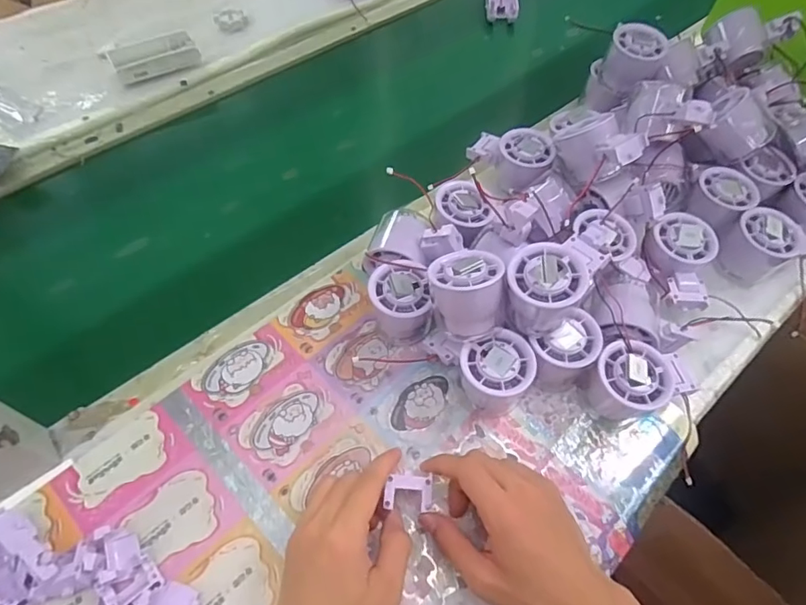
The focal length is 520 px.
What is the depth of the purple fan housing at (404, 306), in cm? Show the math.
Edge pixels: (399, 264), (399, 341)
True span ≈ 6.9 cm
Span in the image = 341 - 264 = 77 px
Distance = focal length × true span / span in the image = 520 × 6.9 / 77 = 46.6 cm
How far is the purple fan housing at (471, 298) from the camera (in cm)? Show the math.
Edge pixels: (466, 249), (466, 337)
True span ≈ 7.2 cm
Span in the image = 337 - 249 = 88 px
Distance = focal length × true span / span in the image = 520 × 7.2 / 88 = 42.5 cm
